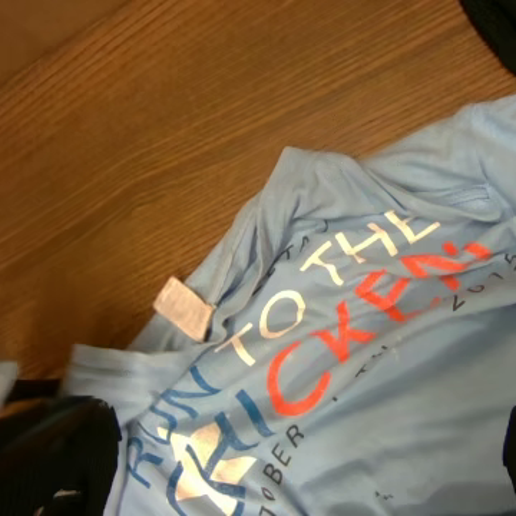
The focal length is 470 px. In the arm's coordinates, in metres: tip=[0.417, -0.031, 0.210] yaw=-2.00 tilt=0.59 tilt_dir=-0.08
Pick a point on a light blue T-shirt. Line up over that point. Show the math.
Light blue T-shirt: pixel (492, 270)
Spot straight below the gripper: (385, 348)
Offset right in the picture ~ 0.066 m
Offset up in the picture ~ 0.050 m
Picture right, in the arm's axes = (cos(yaw), sin(yaw)) = (cos(-2.00), sin(-2.00)) = (-0.416, -0.909)
Picture up, in the arm's axes = (-sin(yaw), cos(yaw)) = (0.909, -0.416)
Move = offset right * picture right + offset up * picture up = 0.066 * (-0.416, -0.909) + 0.050 * (0.909, -0.416) = (0.018, -0.081) m
Target = tip + move = (0.417, -0.031) + (0.018, -0.081) = (0.435, -0.112) m
Length of the move = sqrt(0.018**2 + (-0.081)**2) = 0.083 m
Lined up to begin with (within 0.02 m)? 0.083 >= 0.02, so no
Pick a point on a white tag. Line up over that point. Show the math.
White tag: pixel (179, 306)
Spot straight below the gripper: (385, 348)
Offset right in the picture ~ -0.146 m
Offset up in the picture ~ 0.027 m
Picture right, in the arm's axes = (cos(yaw), sin(yaw)) = (cos(-2.00), sin(-2.00)) = (-0.416, -0.909)
Picture up, in the arm's axes = (-sin(yaw), cos(yaw)) = (0.909, -0.416)
Move = offset right * picture right + offset up * picture up = -0.146 * (-0.416, -0.909) + 0.027 * (0.909, -0.416) = (0.085, 0.121) m
Target = tip + move = (0.417, -0.031) + (0.085, 0.121) = (0.502, 0.090) m
Length of the move = sqrt(0.085**2 + 0.121**2) = 0.148 m
Lined up to begin with (within 0.02 m)? 0.148 >= 0.02, so no
